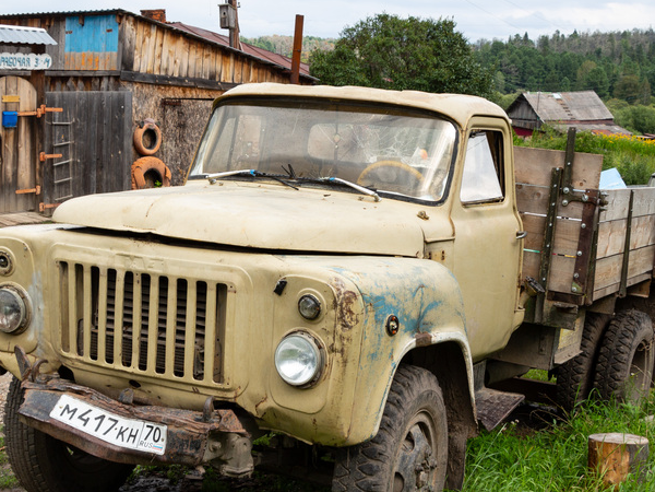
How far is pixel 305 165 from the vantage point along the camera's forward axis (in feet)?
15.1

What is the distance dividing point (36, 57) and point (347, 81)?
43.4ft

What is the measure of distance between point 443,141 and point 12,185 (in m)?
10.4

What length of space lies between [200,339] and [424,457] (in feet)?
3.94

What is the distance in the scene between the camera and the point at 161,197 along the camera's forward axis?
153 inches

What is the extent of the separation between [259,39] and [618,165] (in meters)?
38.1

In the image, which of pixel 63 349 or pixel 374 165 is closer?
pixel 63 349

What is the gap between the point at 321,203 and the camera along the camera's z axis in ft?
13.5

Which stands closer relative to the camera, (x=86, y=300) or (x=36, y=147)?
(x=86, y=300)

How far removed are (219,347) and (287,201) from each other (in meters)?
0.88

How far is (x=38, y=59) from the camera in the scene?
1391 cm

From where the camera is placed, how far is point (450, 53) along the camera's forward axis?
2730 centimetres

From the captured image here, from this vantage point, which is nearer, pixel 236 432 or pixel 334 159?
pixel 236 432

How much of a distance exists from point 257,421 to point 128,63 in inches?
523

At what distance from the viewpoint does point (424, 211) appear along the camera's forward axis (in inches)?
170

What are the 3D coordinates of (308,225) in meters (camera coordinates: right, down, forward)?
(-0.08, -0.08, 3.72)

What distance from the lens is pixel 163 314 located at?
3.57 m

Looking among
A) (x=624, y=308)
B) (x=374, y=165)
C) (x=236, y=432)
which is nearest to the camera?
(x=236, y=432)

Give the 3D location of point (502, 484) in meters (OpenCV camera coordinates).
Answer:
(0.92, 1.26, 4.69)

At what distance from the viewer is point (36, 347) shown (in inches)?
151

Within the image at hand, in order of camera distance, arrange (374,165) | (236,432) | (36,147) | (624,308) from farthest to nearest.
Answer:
(36,147)
(624,308)
(374,165)
(236,432)

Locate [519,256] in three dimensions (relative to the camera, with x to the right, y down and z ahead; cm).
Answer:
(111, 6, 517)

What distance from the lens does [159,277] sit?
3.53 m
